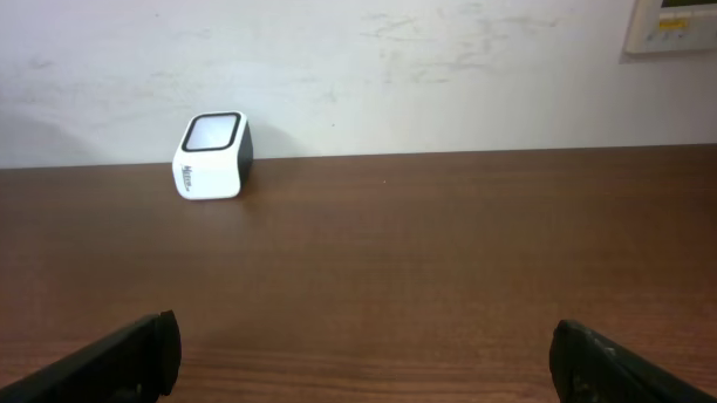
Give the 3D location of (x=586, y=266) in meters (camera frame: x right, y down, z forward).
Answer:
(0.218, 0.062, 0.363)

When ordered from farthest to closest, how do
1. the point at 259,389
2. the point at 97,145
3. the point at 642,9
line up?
the point at 97,145 → the point at 642,9 → the point at 259,389

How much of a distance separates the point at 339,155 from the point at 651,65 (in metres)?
0.479

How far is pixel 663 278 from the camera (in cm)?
34.5

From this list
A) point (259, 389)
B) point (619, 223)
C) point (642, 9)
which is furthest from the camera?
point (642, 9)

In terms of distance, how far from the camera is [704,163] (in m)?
0.533

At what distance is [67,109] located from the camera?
24.98 inches

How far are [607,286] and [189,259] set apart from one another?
417mm

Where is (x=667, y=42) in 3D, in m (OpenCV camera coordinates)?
(0.425, -0.219, 0.519)

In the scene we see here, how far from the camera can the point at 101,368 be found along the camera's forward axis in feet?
0.232

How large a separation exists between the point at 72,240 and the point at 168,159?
240 millimetres

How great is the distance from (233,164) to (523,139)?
0.446 metres

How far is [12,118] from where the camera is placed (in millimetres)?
651

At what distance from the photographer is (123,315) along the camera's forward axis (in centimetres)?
34.8

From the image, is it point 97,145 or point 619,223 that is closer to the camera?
point 619,223

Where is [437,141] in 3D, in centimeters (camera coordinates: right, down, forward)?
(12.9, -9.8, 62.0)

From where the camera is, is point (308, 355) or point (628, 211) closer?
point (308, 355)

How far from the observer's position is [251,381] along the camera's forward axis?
0.281 m

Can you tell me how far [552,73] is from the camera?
1.817ft

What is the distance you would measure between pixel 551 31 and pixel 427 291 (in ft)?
1.377

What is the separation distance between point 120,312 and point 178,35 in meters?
0.413

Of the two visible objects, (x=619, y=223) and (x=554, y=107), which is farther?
(x=554, y=107)

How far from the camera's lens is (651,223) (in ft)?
1.367
